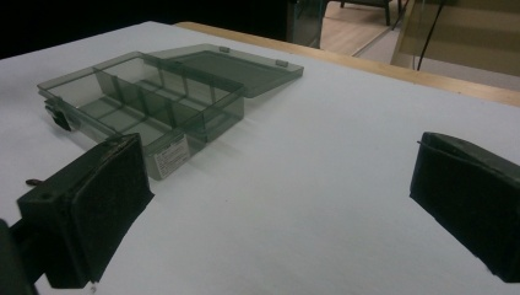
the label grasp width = 3 centimetres.
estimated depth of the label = 23 centimetres.
